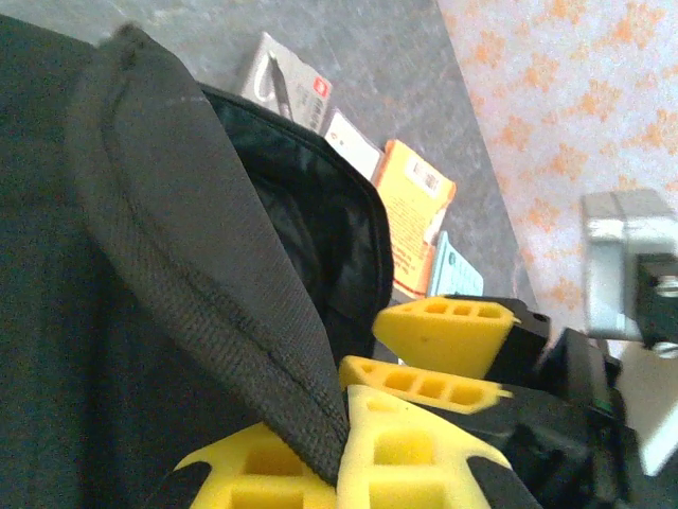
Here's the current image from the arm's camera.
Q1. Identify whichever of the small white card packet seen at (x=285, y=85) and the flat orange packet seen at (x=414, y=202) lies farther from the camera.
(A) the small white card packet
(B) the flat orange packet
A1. B

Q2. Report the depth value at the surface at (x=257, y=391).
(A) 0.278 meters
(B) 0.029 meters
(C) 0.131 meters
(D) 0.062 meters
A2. D

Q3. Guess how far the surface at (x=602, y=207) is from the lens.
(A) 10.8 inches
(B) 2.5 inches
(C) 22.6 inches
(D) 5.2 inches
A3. D

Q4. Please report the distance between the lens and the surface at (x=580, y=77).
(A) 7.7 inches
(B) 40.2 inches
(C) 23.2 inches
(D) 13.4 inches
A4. C

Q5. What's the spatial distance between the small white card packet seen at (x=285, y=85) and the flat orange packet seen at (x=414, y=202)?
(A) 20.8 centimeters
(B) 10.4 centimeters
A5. A

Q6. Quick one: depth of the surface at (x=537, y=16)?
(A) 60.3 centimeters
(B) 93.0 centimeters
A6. A

